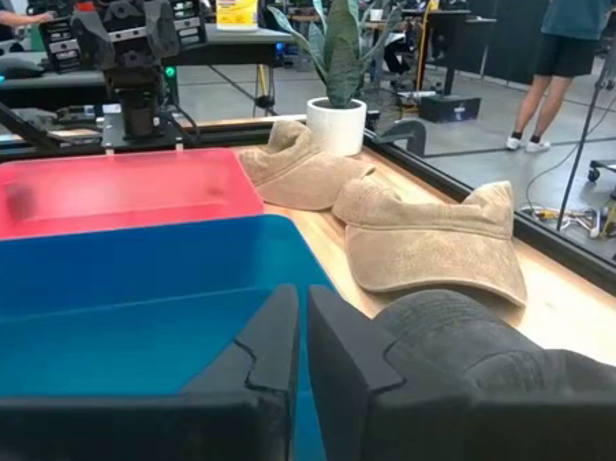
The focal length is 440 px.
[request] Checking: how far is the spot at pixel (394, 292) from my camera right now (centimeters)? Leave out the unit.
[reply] 38.7
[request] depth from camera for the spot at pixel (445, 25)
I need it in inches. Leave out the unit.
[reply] 159.0
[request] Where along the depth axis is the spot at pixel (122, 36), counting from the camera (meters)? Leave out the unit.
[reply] 0.493
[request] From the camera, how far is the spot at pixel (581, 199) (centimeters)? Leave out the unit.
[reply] 279.7
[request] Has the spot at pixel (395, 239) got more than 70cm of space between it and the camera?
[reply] No.
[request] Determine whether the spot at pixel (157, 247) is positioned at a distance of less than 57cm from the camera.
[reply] Yes.
